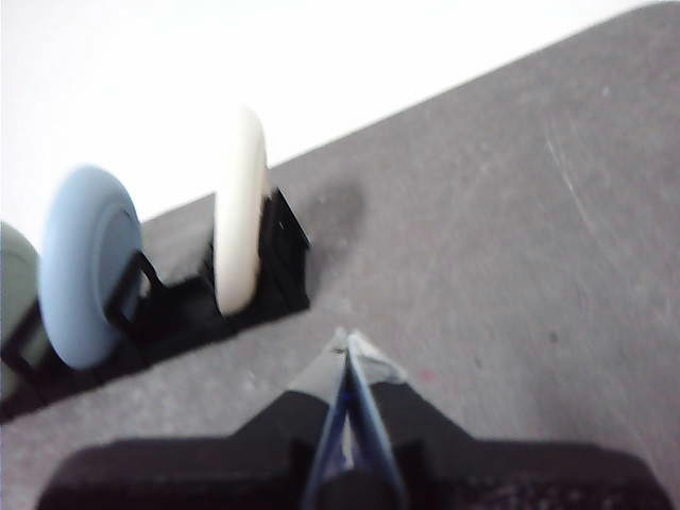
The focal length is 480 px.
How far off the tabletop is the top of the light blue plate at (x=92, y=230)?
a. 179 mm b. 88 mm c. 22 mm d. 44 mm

a.

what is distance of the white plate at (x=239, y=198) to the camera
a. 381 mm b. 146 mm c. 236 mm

a.

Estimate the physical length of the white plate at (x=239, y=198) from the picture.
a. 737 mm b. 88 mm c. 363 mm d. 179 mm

d.

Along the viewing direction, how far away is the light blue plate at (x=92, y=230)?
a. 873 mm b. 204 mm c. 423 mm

c.

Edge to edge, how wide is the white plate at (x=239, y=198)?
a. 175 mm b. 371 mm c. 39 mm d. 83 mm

c.

